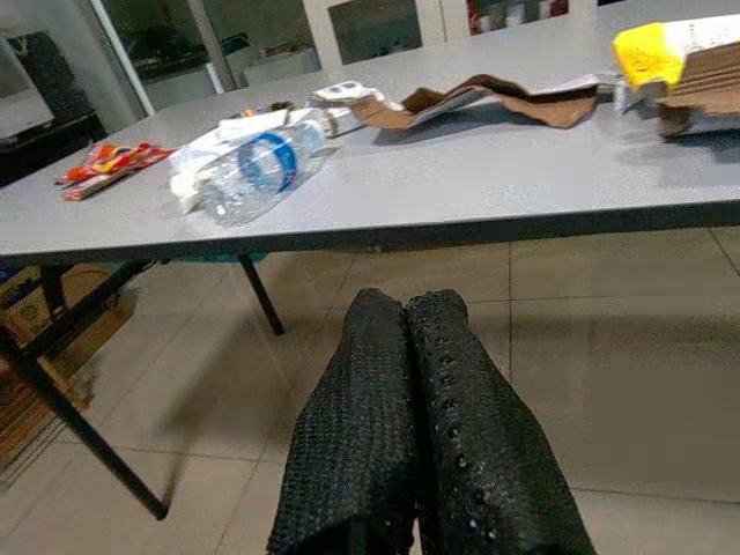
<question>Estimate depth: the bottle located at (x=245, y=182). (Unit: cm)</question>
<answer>39.3</answer>
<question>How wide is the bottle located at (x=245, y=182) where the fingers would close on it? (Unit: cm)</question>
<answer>5.9</answer>
